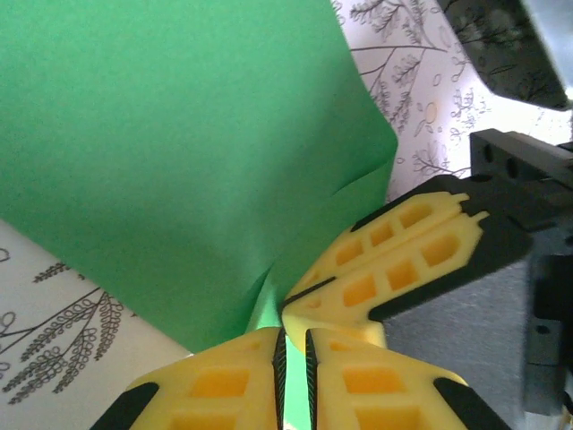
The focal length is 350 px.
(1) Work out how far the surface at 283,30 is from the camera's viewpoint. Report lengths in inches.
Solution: 3.7 in
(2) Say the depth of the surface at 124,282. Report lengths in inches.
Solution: 3.1 in
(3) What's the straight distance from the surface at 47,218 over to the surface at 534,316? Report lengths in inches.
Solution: 4.4 in
